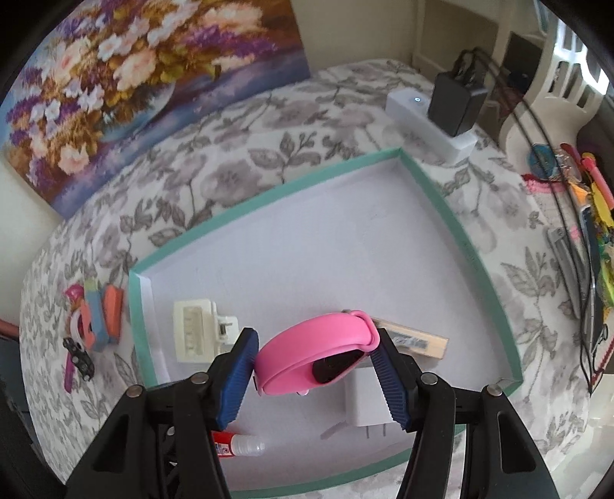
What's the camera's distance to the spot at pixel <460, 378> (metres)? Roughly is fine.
0.15 m
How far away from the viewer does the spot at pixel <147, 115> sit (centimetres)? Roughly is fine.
25 cm
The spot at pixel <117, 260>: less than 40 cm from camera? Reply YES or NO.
YES
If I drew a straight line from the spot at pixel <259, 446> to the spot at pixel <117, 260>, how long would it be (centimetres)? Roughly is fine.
28 cm
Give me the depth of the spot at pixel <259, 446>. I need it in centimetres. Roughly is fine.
14 cm
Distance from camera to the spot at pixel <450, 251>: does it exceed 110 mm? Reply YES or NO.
YES
